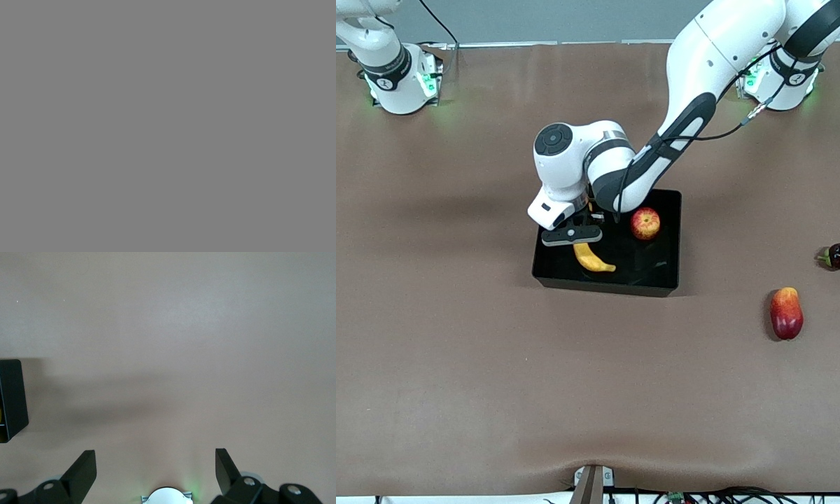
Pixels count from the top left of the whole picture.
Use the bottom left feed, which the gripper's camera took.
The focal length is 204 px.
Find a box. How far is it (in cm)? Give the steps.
Pixel: (11, 399)
Opposite edges: (14, 359), (14, 435)
Size in the image = 435 - 359 = 76 px
True size: about 22.5 cm
Distance from the camera = focal length * true size / size in the image = 204 * 22.5 / 76 = 60.4 cm
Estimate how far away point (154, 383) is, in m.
0.662
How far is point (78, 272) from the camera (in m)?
0.595
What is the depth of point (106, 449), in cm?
70.2
